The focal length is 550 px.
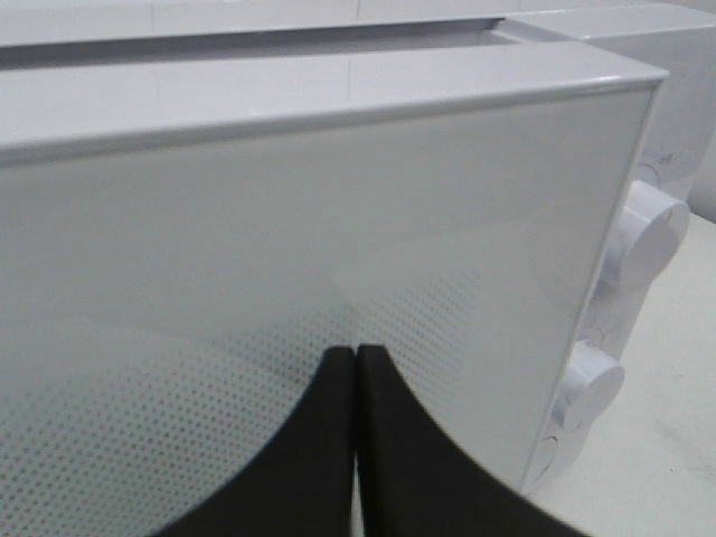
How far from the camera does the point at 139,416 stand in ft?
0.354

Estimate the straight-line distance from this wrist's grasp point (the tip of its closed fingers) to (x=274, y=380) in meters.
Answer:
0.018

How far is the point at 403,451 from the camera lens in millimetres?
77

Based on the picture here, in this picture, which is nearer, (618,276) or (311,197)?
(311,197)

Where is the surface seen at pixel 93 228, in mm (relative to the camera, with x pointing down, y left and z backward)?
(-2, 42, -89)

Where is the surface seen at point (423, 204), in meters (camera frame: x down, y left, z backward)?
(-0.009, -0.015, -0.121)

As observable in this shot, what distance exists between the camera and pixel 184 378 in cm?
10.9

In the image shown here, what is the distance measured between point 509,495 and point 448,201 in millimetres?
70

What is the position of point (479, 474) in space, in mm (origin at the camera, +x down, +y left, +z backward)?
(30, -16, -72)

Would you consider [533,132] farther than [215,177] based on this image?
Yes

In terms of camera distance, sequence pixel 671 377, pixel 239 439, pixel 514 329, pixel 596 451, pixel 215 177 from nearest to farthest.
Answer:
1. pixel 215 177
2. pixel 239 439
3. pixel 514 329
4. pixel 596 451
5. pixel 671 377

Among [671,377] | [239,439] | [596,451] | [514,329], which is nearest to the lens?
[239,439]

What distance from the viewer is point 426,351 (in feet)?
0.475

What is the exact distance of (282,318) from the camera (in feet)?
0.378

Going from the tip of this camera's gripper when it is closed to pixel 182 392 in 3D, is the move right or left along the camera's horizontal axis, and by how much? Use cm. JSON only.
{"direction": "left", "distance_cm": 3.4}

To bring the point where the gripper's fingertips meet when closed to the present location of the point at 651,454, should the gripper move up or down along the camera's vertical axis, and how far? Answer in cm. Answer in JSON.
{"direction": "down", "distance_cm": 10.5}

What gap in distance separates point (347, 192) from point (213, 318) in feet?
0.117

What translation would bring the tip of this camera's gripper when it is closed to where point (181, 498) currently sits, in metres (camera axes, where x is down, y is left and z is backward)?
(0.024, 0.038, -0.002)

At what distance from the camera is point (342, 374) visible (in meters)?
0.102

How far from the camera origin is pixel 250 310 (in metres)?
0.110

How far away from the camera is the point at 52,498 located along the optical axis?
0.106 metres

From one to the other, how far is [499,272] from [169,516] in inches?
3.84

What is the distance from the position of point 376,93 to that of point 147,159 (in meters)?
0.045

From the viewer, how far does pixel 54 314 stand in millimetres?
91

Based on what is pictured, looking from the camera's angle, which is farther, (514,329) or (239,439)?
(514,329)

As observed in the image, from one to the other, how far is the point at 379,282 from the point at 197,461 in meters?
0.055

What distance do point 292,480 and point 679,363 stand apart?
449 millimetres
